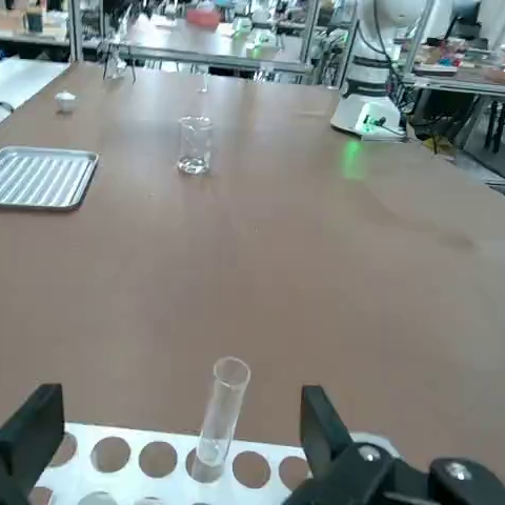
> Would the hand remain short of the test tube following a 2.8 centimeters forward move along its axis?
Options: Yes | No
Yes
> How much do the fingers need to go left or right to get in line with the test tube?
Right 1.5 centimeters
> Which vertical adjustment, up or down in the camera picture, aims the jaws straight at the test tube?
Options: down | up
down
